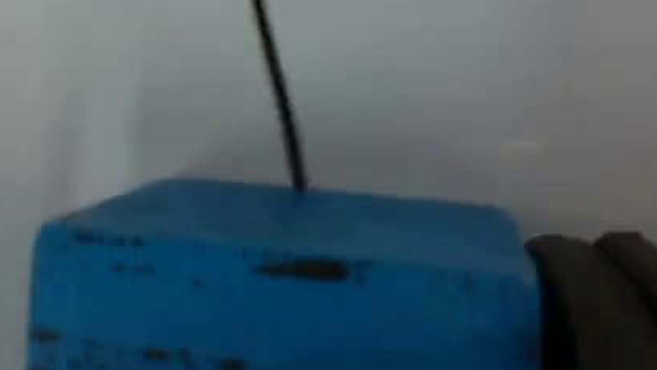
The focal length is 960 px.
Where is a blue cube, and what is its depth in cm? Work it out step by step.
Pixel: (283, 297)
Opposite edges: (30, 289), (538, 289)
Size in the image = 538 - 30 = 508 px
True size: about 5.6 cm
Distance from the camera = focal length * true size / size in the image = 960 * 5.6 / 508 = 10.6 cm
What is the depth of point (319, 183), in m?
0.156
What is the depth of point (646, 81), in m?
0.146
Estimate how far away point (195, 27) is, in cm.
16.3
